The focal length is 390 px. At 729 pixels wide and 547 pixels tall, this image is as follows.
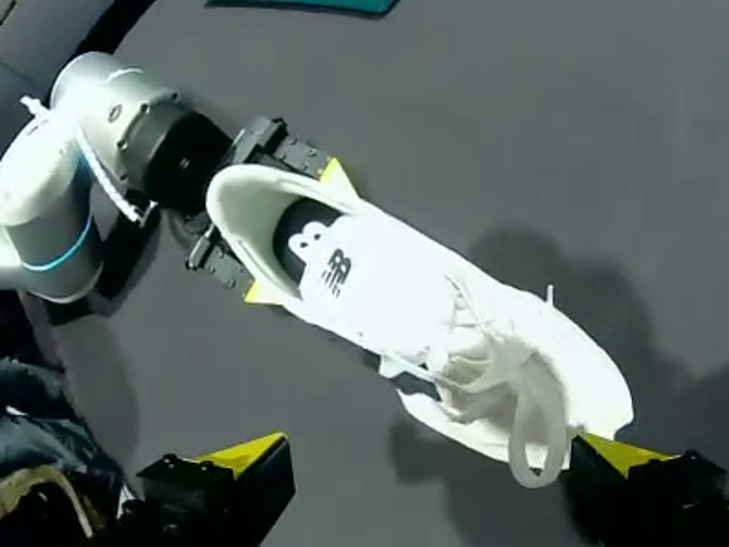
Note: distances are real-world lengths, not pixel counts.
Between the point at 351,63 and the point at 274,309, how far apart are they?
251 mm

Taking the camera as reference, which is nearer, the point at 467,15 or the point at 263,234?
the point at 263,234

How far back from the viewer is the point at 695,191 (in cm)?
22.2

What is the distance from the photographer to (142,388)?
37.1cm

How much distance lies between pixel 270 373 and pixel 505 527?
224mm

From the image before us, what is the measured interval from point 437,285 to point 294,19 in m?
0.415

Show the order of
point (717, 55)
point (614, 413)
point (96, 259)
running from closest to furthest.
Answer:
point (614, 413), point (717, 55), point (96, 259)

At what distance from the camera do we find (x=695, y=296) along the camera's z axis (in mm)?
210

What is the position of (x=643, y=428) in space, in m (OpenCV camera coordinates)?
(0.194, 0.109, 0.207)

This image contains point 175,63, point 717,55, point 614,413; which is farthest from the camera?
point 175,63

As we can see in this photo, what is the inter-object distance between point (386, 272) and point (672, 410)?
22.8 centimetres

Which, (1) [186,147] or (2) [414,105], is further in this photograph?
(2) [414,105]

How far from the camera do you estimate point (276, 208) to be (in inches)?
9.92

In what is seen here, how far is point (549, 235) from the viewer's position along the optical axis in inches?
10.22

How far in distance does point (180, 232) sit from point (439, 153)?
0.276 metres

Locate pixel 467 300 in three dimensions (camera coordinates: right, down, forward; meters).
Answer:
(0.048, 0.012, 0.178)

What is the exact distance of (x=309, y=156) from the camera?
279 mm

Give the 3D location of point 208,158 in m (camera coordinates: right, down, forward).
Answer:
(-0.115, -0.083, 0.260)

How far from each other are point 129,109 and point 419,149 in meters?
0.255

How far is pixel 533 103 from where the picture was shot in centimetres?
28.4

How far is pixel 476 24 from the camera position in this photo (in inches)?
12.60

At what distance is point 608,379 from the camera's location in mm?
174
